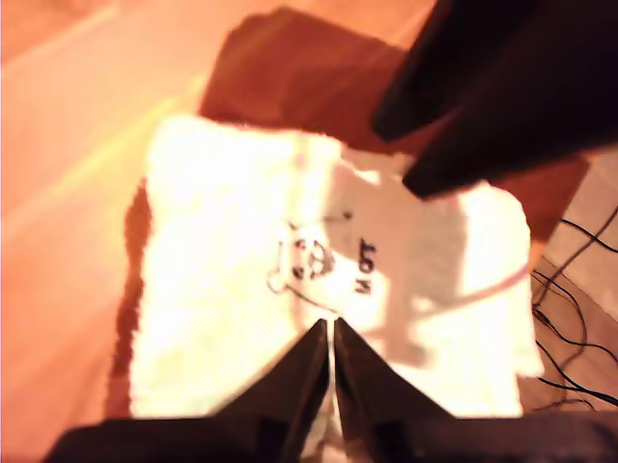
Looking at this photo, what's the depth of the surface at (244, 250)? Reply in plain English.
The camera sees the surface at (244, 250) at a depth of 14.1 cm.
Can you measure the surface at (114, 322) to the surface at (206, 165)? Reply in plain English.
Measured point to point, the surface at (114, 322) and the surface at (206, 165) are 6.6 cm apart.
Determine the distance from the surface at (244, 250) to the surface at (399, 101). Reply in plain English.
The vector from the surface at (244, 250) to the surface at (399, 101) has a length of 6.9 cm.
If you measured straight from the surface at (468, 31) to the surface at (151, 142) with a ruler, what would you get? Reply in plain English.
A straight line from the surface at (468, 31) to the surface at (151, 142) would be 12.4 cm long.
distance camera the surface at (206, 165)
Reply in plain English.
From the viewpoint of this photo, the surface at (206, 165) is 14.1 cm away.
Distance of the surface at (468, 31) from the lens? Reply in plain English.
Seen from the camera, the surface at (468, 31) lies at a depth of 13.2 cm.
